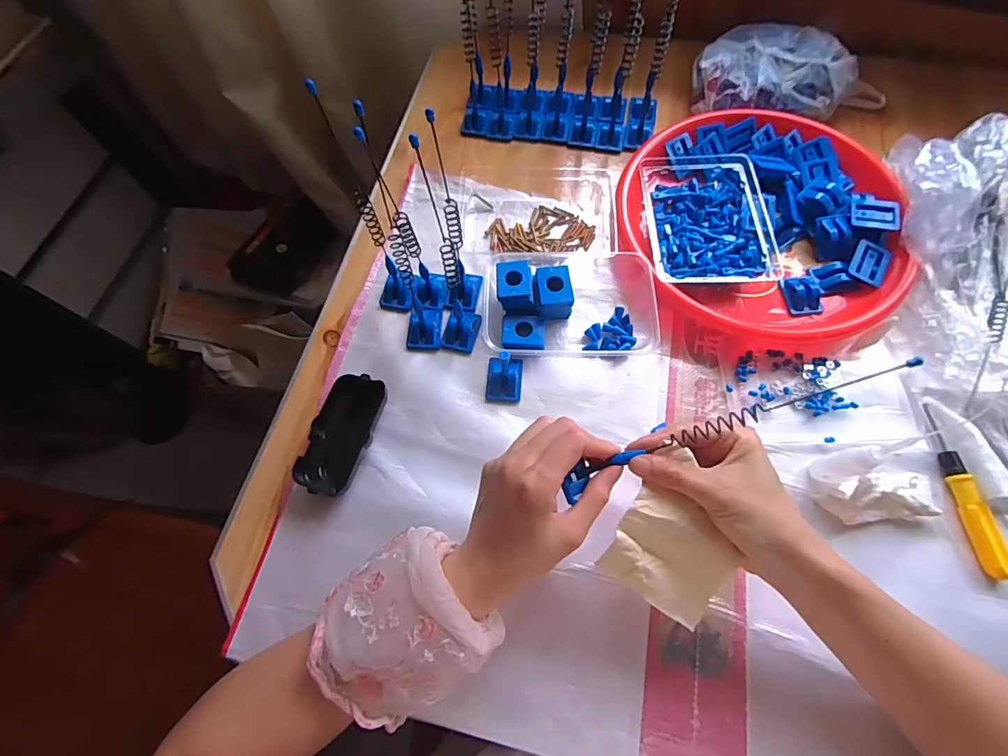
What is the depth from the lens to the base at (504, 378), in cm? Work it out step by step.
Opposite edges: (503, 351), (503, 404)
Physical size across the line of sight ≈ 5.0 cm
Size in the image = 404 - 351 = 53 px
Focal length ≈ 450 px
Depth = focal length · physical size / size in the image = 450 · 5.0 / 53 = 42.5 cm
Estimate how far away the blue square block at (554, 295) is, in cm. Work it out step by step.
Opposite edges: (553, 265), (553, 320)
Physical size across the line of sight ≈ 5.5 cm
Size in the image = 320 - 265 = 55 px
Depth = focal length · physical size / size in the image = 450 · 5.5 / 55 = 45.0 cm
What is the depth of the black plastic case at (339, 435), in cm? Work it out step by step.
Opposite edges: (368, 375), (312, 494)
Physical size across the line of sight ≈ 12.0 cm
Size in the image = √((368 - 312)² + (494 - 375)²) = 132 px
Depth = focal length · physical size / size in the image = 450 · 12.0 / 132 = 40.9 cm
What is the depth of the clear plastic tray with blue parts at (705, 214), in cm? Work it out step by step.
Opposite edges: (646, 225), (774, 226)
Physical size across the line of sight ≈ 13.9 cm
Size in the image = √((774 - 646)² + (226 - 225)²) = 128 px
Depth = focal length · physical size / size in the image = 450 · 13.9 / 128 = 48.9 cm
